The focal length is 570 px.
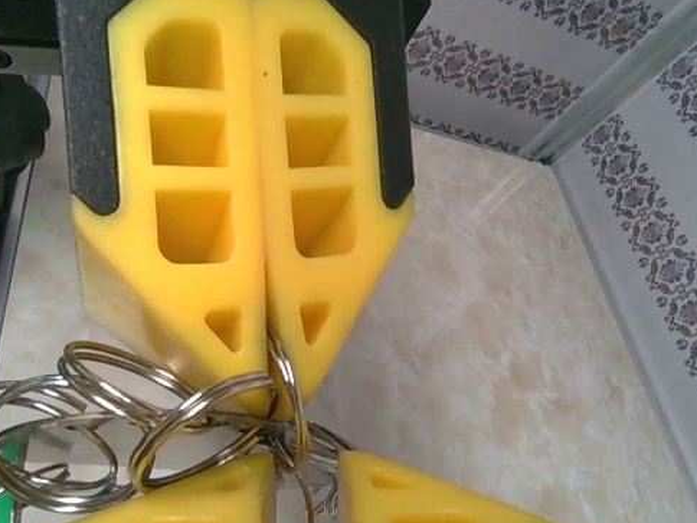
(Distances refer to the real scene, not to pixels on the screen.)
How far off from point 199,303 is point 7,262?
419 millimetres

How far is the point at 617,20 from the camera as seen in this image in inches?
30.11

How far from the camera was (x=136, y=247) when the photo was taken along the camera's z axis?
2.87 inches

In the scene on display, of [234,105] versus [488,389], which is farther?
[488,389]

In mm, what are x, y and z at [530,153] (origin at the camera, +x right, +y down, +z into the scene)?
(297, -177, 954)

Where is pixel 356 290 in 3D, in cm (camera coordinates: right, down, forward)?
(0.1, 0.4, 8.6)

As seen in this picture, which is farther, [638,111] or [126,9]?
[638,111]

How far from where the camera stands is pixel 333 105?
86 mm

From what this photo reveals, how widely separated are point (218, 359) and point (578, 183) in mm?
916

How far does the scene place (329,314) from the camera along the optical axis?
3.32 inches

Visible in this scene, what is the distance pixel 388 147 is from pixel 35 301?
404 mm

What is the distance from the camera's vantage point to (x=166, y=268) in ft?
0.24

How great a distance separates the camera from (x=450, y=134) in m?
0.91

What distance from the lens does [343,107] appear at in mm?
87

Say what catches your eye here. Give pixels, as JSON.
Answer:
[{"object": "keyring", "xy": [62, 434]}]

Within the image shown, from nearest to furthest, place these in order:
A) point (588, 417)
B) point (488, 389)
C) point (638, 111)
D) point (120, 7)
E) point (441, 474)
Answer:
point (120, 7) → point (441, 474) → point (488, 389) → point (588, 417) → point (638, 111)

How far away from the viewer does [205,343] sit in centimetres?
7.6
